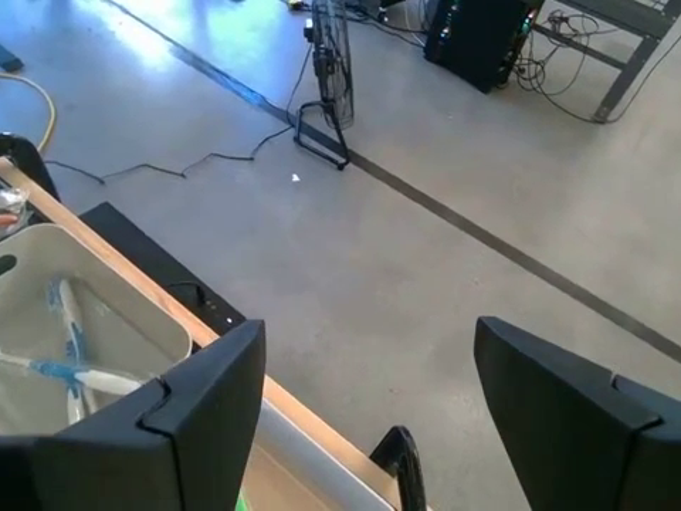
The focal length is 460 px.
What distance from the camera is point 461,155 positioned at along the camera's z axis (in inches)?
84.19

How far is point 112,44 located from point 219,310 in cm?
201.3

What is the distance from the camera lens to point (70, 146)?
175.2cm

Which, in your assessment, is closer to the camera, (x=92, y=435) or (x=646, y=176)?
(x=92, y=435)

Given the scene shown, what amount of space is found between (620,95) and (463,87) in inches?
33.30

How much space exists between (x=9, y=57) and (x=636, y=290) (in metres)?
2.82

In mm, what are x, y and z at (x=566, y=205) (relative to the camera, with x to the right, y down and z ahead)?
(1004, -224, 2037)

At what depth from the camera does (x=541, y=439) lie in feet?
0.26

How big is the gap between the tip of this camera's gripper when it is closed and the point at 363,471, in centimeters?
30.3

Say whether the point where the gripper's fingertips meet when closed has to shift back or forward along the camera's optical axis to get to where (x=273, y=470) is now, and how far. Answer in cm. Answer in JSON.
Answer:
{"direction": "forward", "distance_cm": 25.5}

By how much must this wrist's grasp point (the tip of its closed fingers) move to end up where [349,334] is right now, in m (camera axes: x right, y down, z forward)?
(0.020, 0.229, 1.339)

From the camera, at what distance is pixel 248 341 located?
0.09 m

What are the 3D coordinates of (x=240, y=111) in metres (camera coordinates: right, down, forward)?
(-0.453, -0.652, 2.065)

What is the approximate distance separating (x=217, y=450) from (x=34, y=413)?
38.6 cm

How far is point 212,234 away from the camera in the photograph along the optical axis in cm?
160.1

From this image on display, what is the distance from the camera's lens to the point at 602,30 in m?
2.55

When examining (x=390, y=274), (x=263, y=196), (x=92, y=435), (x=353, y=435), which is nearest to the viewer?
(x=92, y=435)

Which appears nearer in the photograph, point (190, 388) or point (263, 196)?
point (190, 388)

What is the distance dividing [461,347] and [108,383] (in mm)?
1283

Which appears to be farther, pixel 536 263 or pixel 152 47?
pixel 152 47

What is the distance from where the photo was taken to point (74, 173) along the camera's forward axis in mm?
1672

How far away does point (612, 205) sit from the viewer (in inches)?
82.47

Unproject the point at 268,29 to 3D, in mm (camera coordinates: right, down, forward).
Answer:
(-406, -1282, 2577)

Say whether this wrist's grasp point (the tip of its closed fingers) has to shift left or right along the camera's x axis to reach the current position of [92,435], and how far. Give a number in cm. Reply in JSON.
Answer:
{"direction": "left", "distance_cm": 4.0}

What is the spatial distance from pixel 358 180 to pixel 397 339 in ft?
2.40

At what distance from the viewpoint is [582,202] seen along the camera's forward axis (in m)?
2.07

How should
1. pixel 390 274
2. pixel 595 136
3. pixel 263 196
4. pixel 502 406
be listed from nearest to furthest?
pixel 502 406 < pixel 390 274 < pixel 263 196 < pixel 595 136
